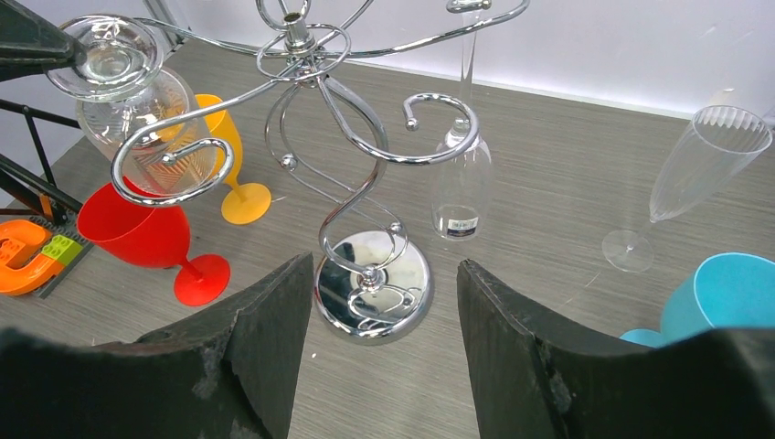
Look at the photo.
Is the champagne flute at (727, 134) found on the right side of the jaws from the camera's view? Reply YES or NO.

YES

Is the blue cup found on the right side of the jaws from the camera's view? Reply YES or NO.

YES

How far away does the champagne flute at (727, 134) sit from the point where this was shot?

13.0 inches

